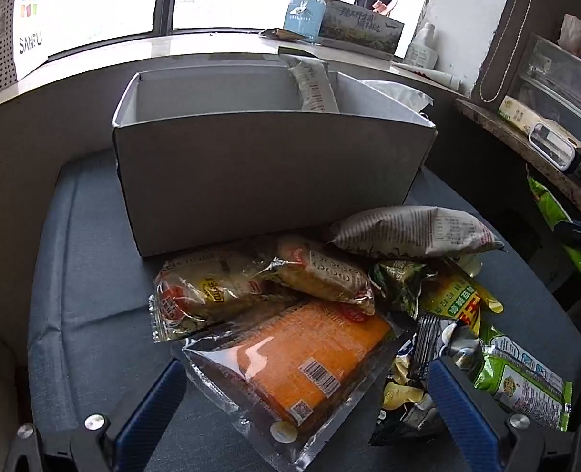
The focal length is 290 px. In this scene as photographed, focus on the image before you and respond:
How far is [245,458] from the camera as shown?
5.28 inches

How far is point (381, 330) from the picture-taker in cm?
19.3

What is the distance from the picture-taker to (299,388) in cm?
13.0

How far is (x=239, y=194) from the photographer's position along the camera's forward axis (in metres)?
0.235

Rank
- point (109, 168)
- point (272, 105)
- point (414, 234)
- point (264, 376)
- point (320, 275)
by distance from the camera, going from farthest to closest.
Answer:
1. point (272, 105)
2. point (109, 168)
3. point (414, 234)
4. point (320, 275)
5. point (264, 376)

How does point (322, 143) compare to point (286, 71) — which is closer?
point (322, 143)

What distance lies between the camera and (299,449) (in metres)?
0.108

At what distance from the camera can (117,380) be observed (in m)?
0.153

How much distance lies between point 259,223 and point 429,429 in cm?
21.4

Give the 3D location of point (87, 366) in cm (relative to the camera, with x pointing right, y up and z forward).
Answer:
(-14.5, -8.5, 15.4)

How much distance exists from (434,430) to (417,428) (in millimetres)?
15

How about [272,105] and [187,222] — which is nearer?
[187,222]

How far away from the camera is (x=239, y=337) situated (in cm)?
15.0

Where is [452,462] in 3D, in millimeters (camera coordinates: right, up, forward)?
(113, -157, 136)

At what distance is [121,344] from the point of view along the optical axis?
173 millimetres

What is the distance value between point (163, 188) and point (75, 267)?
0.118 metres

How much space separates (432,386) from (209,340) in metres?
0.113

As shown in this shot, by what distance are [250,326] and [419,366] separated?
0.329ft

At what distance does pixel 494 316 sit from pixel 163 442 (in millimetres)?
317

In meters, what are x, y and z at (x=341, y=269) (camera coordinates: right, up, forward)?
(0.037, -0.024, 0.209)

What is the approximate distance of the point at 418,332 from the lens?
15.8 centimetres

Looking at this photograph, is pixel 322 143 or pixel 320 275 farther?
pixel 322 143

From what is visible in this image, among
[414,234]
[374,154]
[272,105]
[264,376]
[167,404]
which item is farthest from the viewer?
[272,105]
